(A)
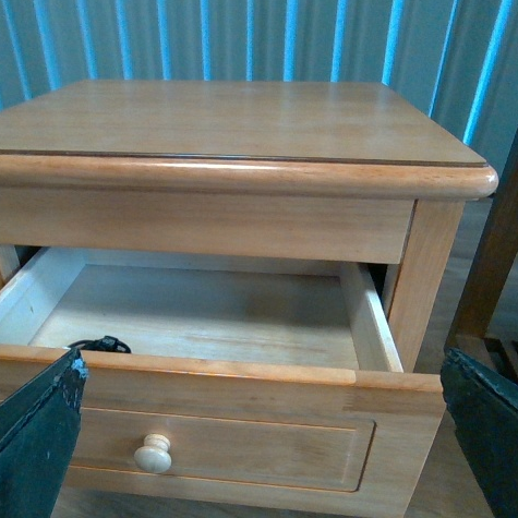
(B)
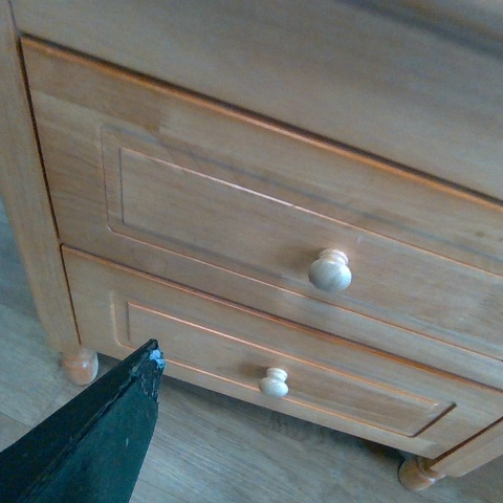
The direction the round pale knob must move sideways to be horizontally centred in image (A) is right.
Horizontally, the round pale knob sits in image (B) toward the right.
